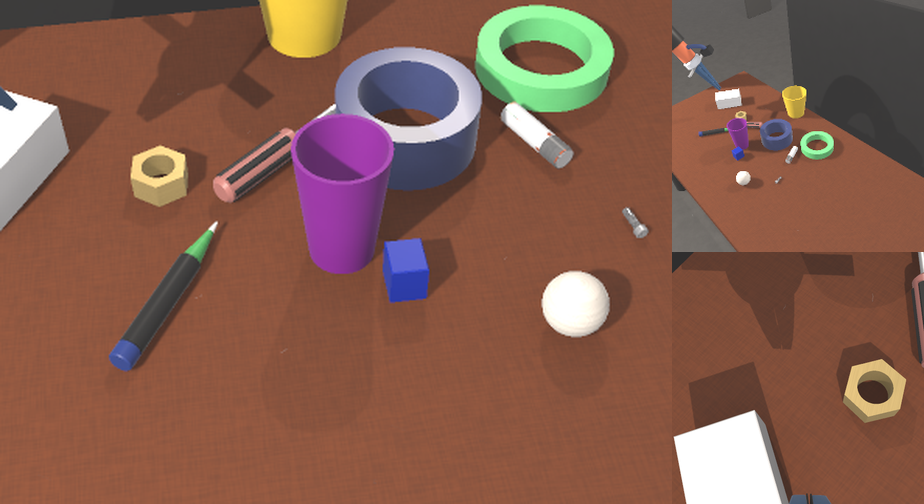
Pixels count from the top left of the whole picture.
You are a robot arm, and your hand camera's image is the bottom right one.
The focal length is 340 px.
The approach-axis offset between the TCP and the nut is 0.117 meters.
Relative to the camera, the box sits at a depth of 0.207 meters.
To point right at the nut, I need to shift 0.061 meters to the right and 0.036 meters up.
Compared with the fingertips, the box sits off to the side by 0.044 meters to the left.
